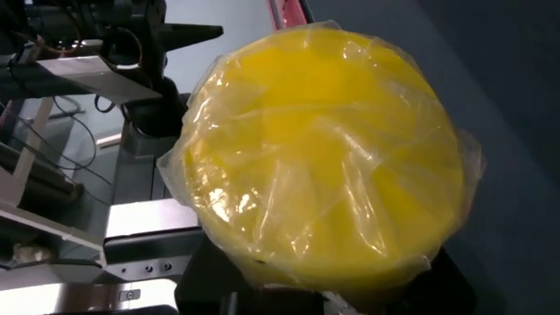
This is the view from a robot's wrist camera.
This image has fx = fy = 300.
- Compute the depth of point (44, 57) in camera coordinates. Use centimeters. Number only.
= 35
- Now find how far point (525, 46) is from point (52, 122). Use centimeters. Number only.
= 222
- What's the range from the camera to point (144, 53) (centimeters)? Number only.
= 35
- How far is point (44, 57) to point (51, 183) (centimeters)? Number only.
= 134
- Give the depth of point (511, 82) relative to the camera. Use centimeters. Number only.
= 23
